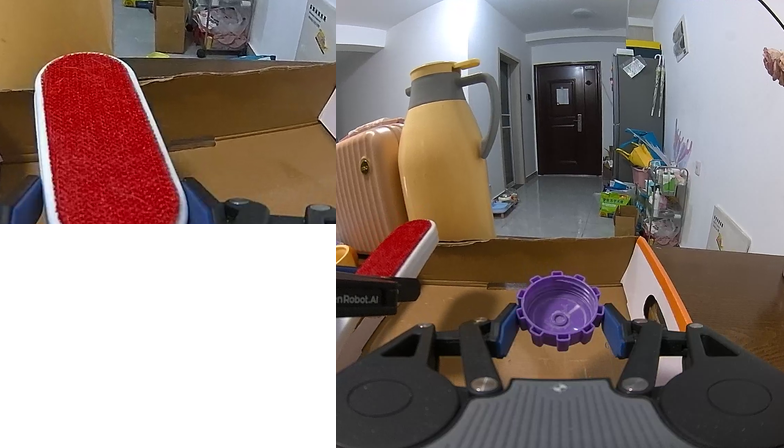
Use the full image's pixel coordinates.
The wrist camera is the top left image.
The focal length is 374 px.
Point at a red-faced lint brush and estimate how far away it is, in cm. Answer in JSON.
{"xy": [109, 154], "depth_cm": 14.5}
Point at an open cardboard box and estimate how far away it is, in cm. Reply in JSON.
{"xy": [239, 104], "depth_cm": 29.9}
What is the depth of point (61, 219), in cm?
12.0
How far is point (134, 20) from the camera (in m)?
2.451
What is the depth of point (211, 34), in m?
1.973
